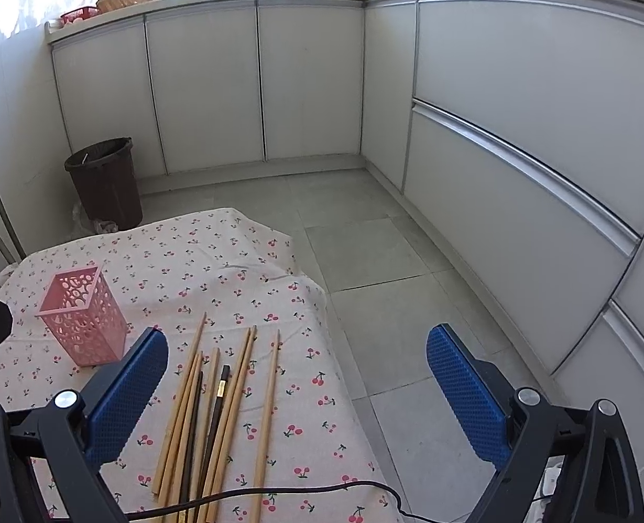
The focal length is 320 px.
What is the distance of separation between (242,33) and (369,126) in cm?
59.5

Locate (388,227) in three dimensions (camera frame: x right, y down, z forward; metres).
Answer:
(0.217, -0.108, 1.032)

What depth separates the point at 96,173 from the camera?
0.792 meters

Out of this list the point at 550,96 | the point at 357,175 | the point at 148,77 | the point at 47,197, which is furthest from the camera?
the point at 357,175

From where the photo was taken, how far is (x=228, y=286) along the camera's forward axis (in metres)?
0.432

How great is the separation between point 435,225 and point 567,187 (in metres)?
0.470

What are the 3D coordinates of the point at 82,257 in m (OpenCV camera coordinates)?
(-0.424, 0.000, 0.459)

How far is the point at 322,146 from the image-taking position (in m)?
1.258

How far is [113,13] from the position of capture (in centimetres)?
67.8

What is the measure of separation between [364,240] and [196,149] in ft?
2.373

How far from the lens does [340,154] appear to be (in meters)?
1.303

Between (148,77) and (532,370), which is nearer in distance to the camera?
(532,370)

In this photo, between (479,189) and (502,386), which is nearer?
(502,386)

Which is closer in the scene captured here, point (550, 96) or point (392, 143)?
point (550, 96)

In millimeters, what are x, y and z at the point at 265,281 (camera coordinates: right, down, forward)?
(-79, 28, 449)

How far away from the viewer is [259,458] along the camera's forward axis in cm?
25.5

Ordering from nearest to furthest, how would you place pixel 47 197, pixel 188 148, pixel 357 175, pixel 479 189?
pixel 479 189, pixel 47 197, pixel 188 148, pixel 357 175

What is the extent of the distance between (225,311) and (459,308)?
23.41 inches

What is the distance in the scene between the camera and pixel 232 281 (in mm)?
440

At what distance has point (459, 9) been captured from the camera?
51.2cm

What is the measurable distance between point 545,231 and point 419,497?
0.508 m

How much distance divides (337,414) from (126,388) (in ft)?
0.854

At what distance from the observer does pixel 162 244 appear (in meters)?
0.495
